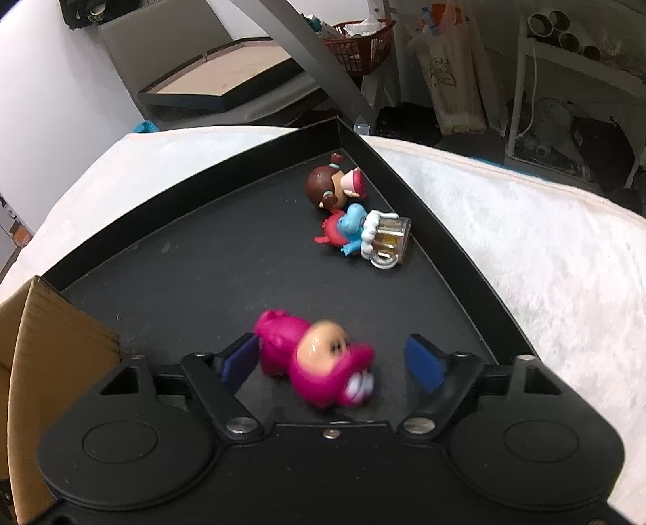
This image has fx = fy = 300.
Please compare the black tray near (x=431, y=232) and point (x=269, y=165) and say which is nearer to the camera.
black tray near (x=431, y=232)
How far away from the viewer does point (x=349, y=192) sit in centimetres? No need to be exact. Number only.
20
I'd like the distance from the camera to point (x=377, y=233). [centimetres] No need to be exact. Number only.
18
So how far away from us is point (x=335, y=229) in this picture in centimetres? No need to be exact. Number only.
19
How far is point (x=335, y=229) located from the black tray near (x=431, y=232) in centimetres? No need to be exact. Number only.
6
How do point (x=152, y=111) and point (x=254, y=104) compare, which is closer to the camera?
point (x=254, y=104)
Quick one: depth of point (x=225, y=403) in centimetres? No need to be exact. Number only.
6
